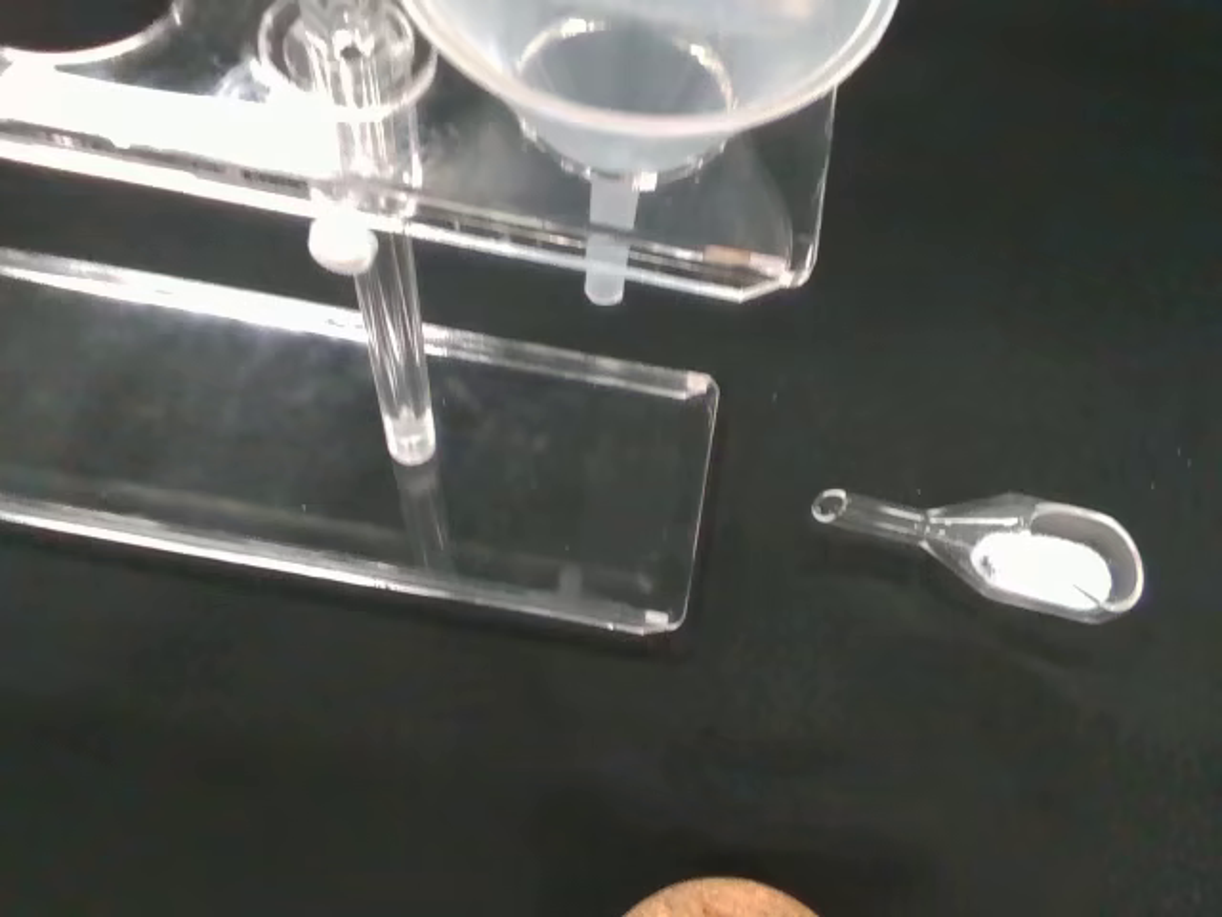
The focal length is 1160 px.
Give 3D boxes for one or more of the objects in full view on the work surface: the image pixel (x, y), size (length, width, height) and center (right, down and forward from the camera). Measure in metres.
- glass weighing scoop: [1077, 564]; [0.105, 0.032, 0.021]; [0.121, 0.028, 0.382] m

